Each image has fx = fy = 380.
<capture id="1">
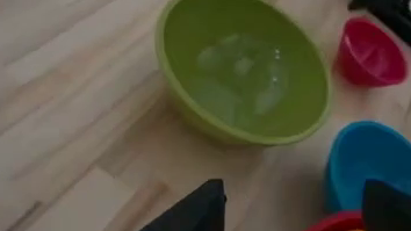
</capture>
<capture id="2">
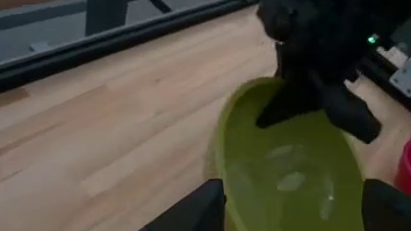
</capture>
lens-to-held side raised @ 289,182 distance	0.40 m
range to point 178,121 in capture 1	0.40 m
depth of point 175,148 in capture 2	0.45 m
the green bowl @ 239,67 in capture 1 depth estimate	0.45 m
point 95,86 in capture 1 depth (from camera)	0.39 m
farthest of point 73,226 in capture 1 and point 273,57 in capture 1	point 273,57 in capture 1
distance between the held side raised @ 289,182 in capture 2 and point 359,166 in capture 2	0.08 m
